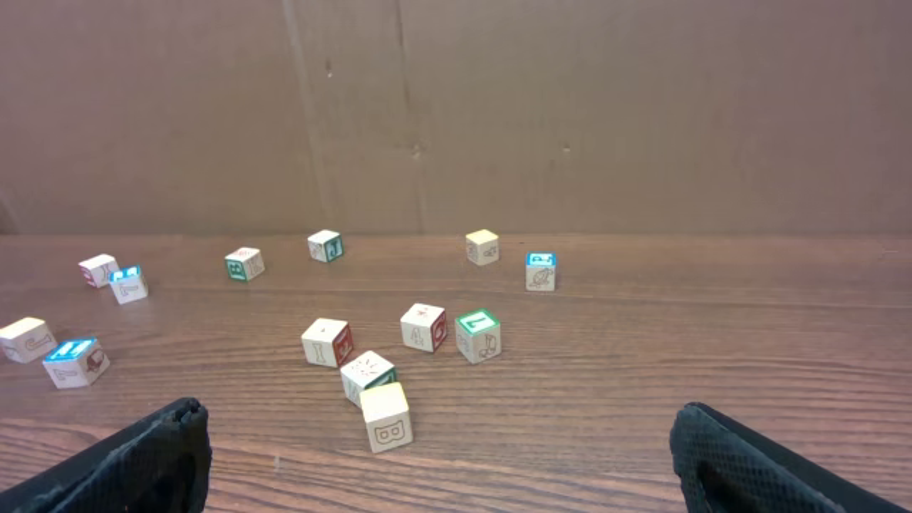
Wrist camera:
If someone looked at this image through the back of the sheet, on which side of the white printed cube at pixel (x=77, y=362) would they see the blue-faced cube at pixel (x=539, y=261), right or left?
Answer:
left
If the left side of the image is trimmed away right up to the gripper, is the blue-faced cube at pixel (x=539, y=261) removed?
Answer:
no
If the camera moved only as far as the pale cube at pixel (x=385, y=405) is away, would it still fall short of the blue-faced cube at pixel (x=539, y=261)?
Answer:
yes
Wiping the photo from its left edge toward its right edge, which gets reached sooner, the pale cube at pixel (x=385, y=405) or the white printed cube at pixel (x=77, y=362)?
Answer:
the white printed cube
